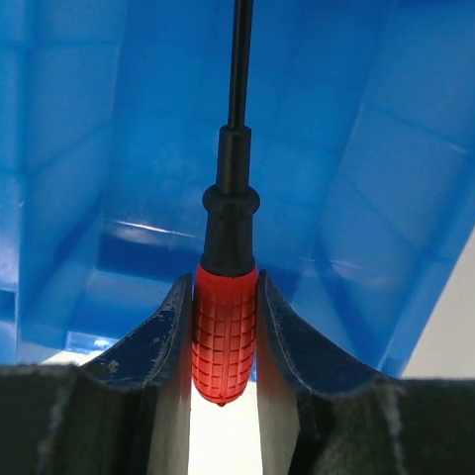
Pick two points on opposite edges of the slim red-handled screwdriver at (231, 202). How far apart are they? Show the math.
Actual size ≈ 1.5 cm
Edges: (203, 201), (259, 203)
Size in the image = √((259 - 203)² + (203 - 201)²) = 56 px
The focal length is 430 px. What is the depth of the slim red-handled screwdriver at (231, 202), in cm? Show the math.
Depth = focal length × actual size / size in the image = 430 × 1.5 / 56 = 11.5 cm
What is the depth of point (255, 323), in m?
0.100
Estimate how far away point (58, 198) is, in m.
0.164
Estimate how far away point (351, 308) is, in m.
0.193
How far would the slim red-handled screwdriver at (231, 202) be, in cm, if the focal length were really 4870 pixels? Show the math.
Depth = focal length × actual size / size in the image = 4870 × 1.5 / 56 = 130.4 cm
